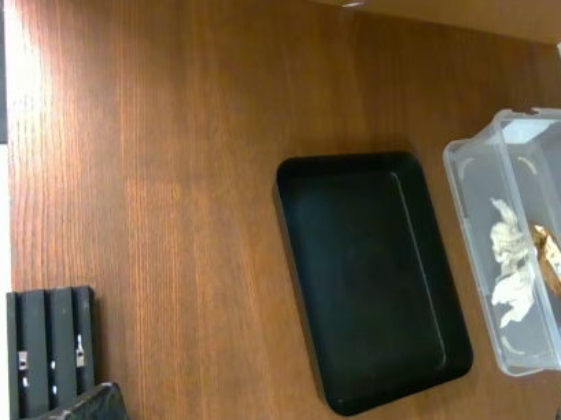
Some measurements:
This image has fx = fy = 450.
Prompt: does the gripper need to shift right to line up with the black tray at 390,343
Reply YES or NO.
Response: YES

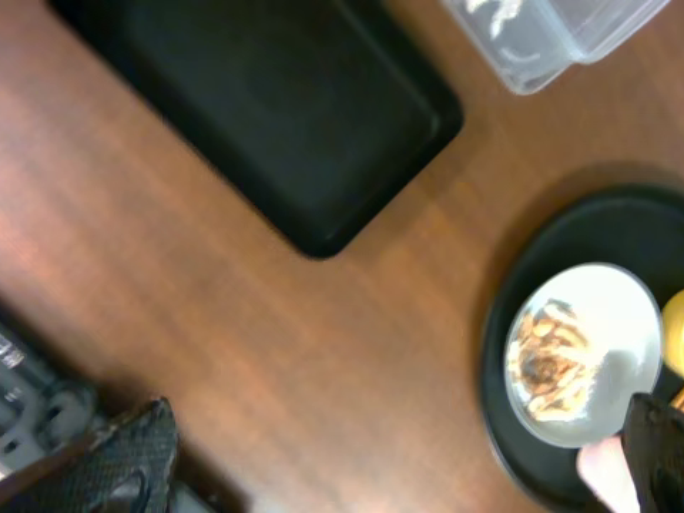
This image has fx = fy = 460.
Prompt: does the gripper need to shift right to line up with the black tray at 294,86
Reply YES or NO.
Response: NO

